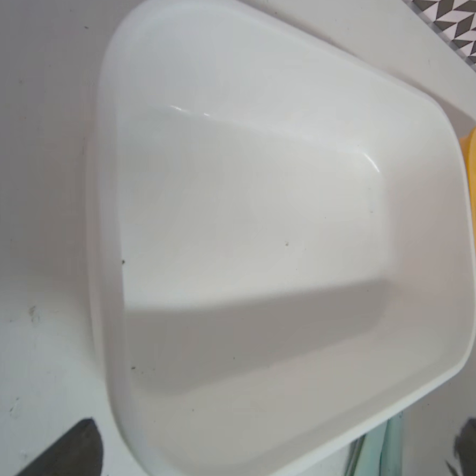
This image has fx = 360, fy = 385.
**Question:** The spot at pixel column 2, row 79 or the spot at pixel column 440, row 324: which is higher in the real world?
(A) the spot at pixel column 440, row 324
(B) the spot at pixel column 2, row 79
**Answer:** A

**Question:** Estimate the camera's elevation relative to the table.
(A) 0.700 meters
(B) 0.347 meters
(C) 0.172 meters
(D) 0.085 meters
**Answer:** C

